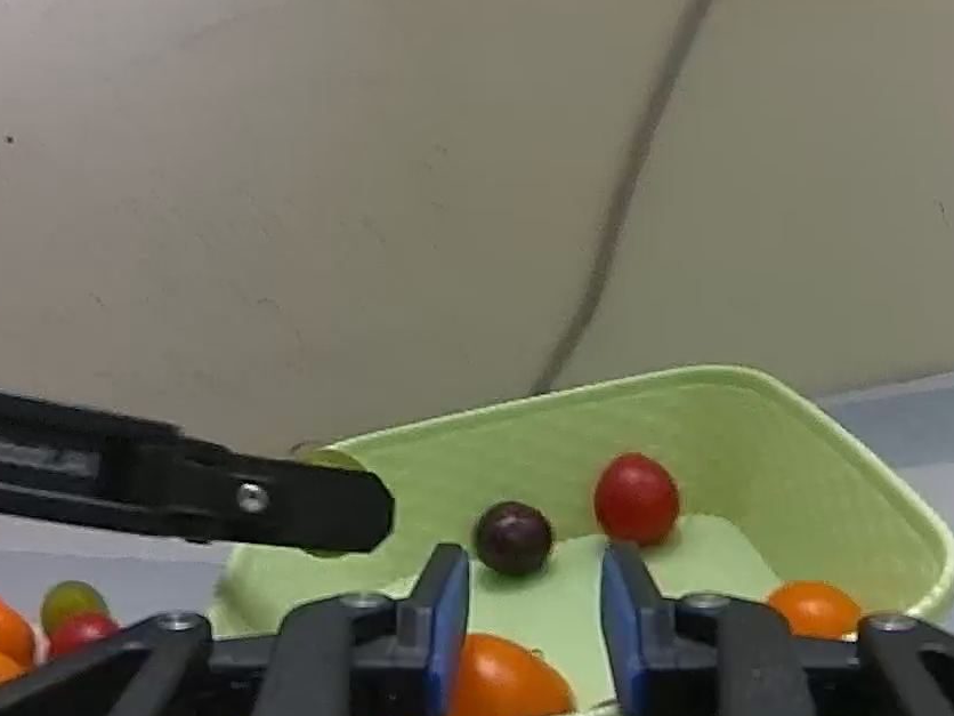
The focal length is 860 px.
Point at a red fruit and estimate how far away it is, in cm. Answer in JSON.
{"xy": [636, 493], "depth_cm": 26.4}
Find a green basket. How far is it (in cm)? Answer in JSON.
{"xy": [781, 493], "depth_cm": 24.3}
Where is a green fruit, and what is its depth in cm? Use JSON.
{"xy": [71, 596], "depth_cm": 26.0}
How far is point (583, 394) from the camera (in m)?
0.290
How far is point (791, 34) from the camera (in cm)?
33.5
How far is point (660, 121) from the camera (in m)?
0.359
